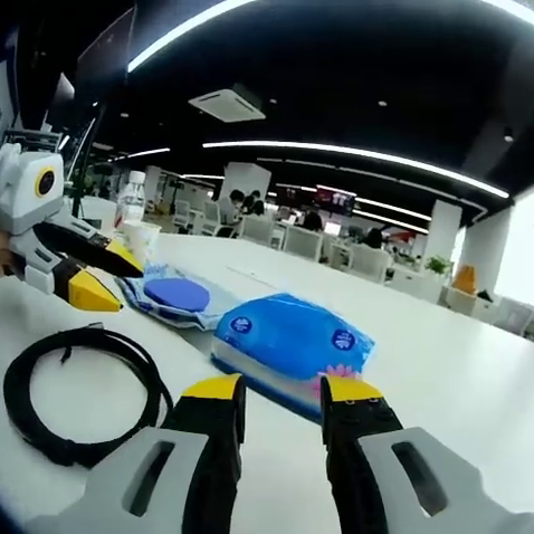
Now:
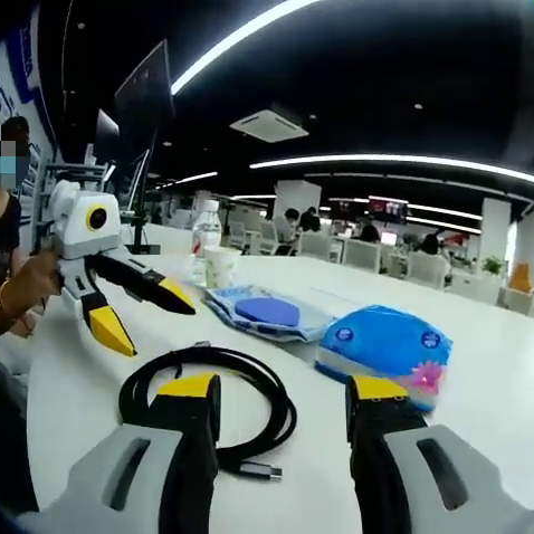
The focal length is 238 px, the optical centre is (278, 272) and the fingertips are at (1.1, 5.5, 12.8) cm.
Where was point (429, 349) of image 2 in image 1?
[341, 350]
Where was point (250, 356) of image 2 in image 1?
[134, 342]
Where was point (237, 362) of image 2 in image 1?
[122, 348]
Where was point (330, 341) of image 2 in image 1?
[225, 331]
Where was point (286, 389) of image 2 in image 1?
[161, 379]
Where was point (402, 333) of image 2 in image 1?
[310, 329]
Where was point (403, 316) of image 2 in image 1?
[313, 309]
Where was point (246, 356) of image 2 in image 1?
[130, 342]
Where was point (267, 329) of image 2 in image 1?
[168, 313]
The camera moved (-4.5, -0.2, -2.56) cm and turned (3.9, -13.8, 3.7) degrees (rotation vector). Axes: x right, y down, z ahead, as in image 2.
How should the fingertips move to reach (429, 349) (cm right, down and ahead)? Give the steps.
Match in image 1: (341, 350)
Lens distortion: too large to triangulate
Depth by eye: about 17.8 cm
Right of the camera: about 13.9 cm
Down from the camera: about 7.0 cm
Offset = (right, down, depth) - fingertips = (13.9, 7.0, 17.8) - (1.1, 5.5, 12.8) = (12.8, 1.5, 5.0) cm
Would closing now pinch that exact spot? no
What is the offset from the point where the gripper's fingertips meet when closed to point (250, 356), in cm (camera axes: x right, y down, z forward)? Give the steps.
Match in image 1: (134, 342)
Lens distortion: too large to triangulate
Depth by eye: about 20.5 cm
Right of the camera: about -2.5 cm
Down from the camera: about 7.6 cm
Offset = (right, down, depth) - fingertips = (-2.5, 7.6, 20.5) - (1.1, 5.5, 12.8) = (-3.6, 2.1, 7.7) cm
Would closing now pinch that exact spot? no
